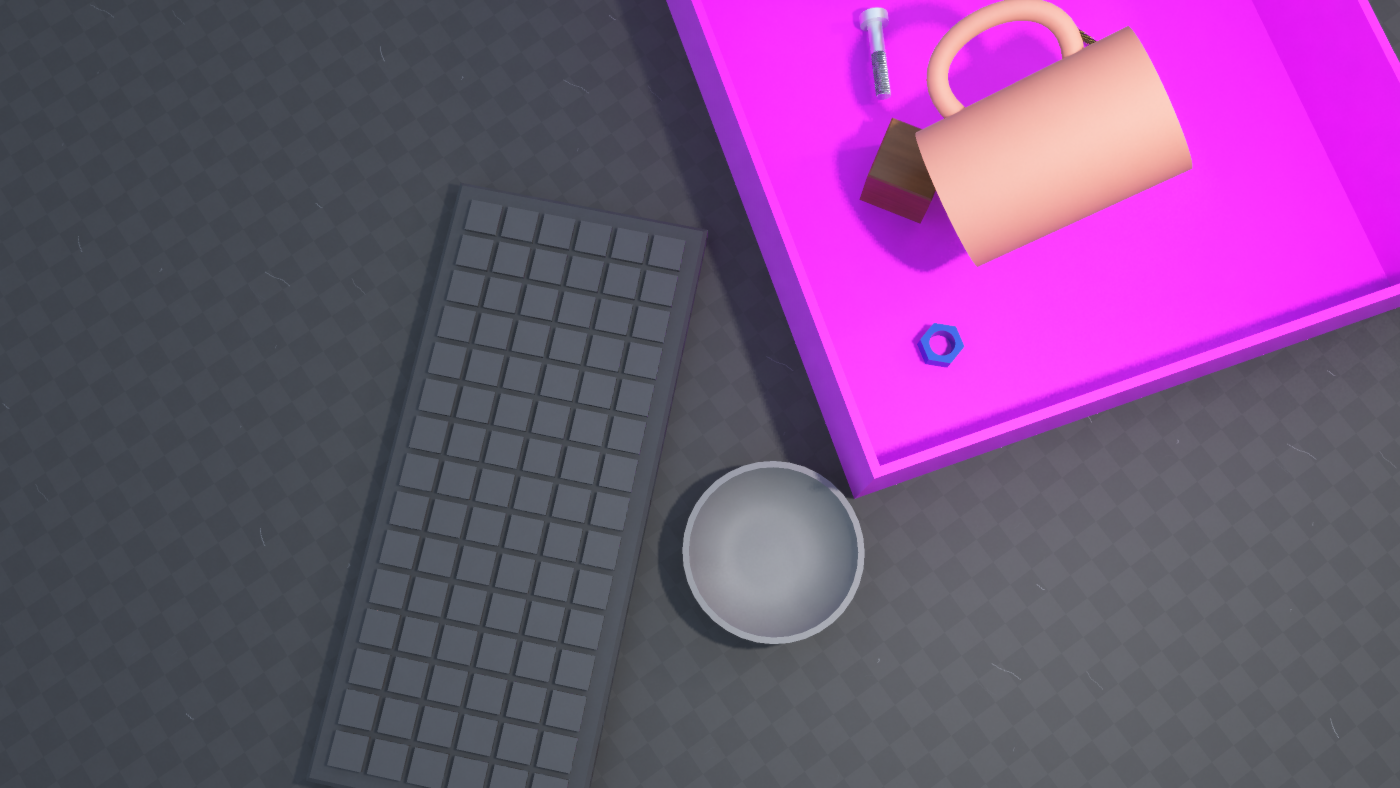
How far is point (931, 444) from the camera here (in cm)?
59.9

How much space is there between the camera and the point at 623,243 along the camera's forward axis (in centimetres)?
60.7

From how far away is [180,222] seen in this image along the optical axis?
630 mm

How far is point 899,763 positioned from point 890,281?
237mm

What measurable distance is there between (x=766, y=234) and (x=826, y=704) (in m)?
0.23

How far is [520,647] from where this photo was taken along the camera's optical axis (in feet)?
1.87

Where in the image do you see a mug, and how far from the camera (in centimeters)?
[1047, 134], 51.4 centimeters

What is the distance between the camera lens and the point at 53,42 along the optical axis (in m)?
0.65

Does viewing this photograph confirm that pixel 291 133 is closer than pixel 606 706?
No

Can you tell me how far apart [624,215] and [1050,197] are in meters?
0.21

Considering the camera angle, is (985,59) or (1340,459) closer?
(1340,459)

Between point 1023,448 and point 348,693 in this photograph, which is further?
point 1023,448

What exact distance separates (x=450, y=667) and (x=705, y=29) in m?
0.32

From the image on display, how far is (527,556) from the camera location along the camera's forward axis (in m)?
0.58

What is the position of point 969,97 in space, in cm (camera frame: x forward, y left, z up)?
(63.6, -14.2, 15.7)

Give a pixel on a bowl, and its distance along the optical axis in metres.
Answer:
(773, 552), 0.588 metres

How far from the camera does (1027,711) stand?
57.5cm

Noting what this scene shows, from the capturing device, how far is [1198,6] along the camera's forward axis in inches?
25.43

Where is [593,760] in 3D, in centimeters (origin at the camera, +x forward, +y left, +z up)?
(56.1, 5.0, -17.1)
